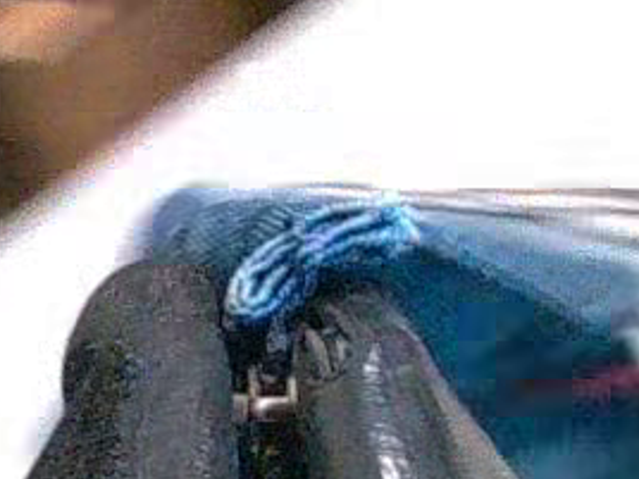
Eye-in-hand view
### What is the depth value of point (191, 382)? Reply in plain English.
Looking through the camera, point (191, 382) is about 7.2 centimetres away.

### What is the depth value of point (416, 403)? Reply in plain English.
Looking through the camera, point (416, 403) is about 7.2 centimetres away.

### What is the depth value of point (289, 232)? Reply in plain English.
Looking through the camera, point (289, 232) is about 9.1 centimetres away.

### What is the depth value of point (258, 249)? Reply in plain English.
Looking through the camera, point (258, 249) is about 9.0 centimetres away.

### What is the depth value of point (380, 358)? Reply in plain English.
Looking through the camera, point (380, 358) is about 7.7 centimetres away.

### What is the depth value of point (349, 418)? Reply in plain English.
Looking through the camera, point (349, 418) is about 7.0 centimetres away.

